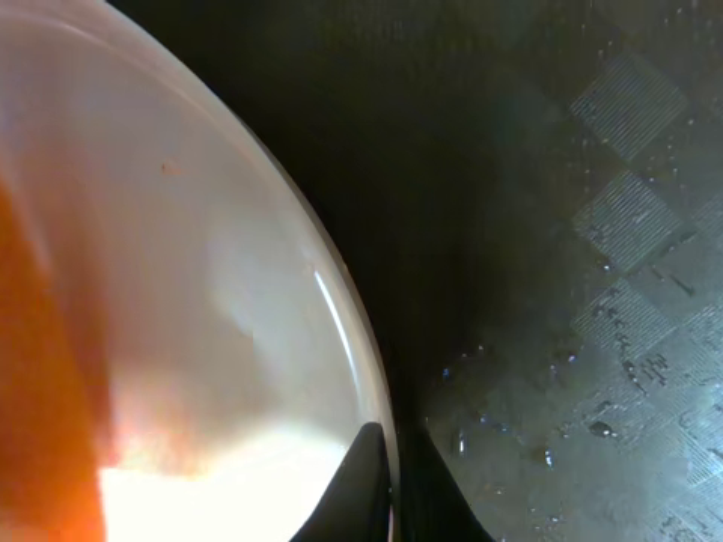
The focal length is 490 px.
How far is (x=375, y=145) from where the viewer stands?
0.284 feet

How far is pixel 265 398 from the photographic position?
10.2 centimetres

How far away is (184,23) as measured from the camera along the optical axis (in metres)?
0.092

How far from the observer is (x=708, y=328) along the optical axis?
76 millimetres

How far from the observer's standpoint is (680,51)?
68mm

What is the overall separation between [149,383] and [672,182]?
110 mm

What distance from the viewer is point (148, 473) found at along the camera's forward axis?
120 mm

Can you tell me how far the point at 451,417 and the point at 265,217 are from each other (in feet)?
0.174

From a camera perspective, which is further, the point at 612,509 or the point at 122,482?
the point at 122,482

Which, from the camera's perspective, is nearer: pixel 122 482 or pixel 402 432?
pixel 402 432

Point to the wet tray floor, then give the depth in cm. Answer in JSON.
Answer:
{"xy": [669, 271], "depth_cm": 7.6}

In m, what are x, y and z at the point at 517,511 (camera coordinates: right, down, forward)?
(0.032, 0.049, 0.097)

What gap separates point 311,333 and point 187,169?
39 millimetres

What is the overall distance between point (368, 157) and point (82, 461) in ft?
0.339

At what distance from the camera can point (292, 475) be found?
107 millimetres

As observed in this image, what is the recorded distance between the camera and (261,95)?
9.1 centimetres

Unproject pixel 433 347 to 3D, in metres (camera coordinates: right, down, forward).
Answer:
(0.014, 0.015, 0.094)

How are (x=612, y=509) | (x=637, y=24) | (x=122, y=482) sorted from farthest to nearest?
1. (x=122, y=482)
2. (x=612, y=509)
3. (x=637, y=24)
